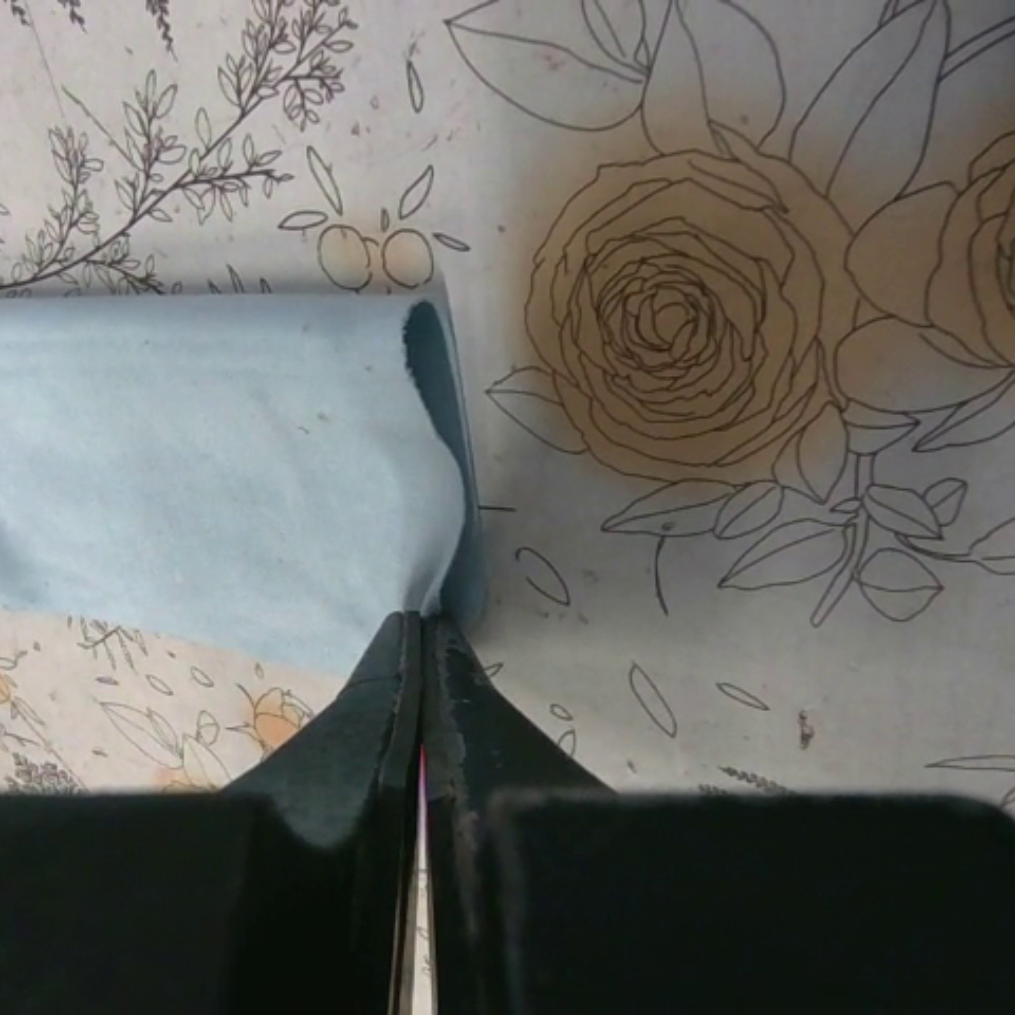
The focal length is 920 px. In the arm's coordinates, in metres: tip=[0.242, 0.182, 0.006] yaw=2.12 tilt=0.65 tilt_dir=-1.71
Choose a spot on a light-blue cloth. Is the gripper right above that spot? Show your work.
Light-blue cloth: pixel (199, 474)
Spot straight below the gripper: (435, 620)
Gap right in the image ≈ -0.046 m
Gap up in the image ≈ 0.017 m
Image right, in the arm's axes = (cos(yaw), sin(yaw)) = (cos(2.12), sin(2.12)) = (-0.522, 0.853)
Image up, in the arm's axes = (-sin(yaw), cos(yaw)) = (-0.853, -0.522)
Move = gap right · image right + gap up · image up = -0.046 · (-0.522, 0.853) + 0.017 · (-0.853, -0.522) = (0.010, -0.048) m
Target = tip + move = (0.242, 0.182) + (0.010, -0.048) = (0.252, 0.134) m
Distance to move = √(0.010² + (-0.048)²) = 0.049 m
Lined up (within 0.02 m)? 0.049 ≥ 0.02, so no
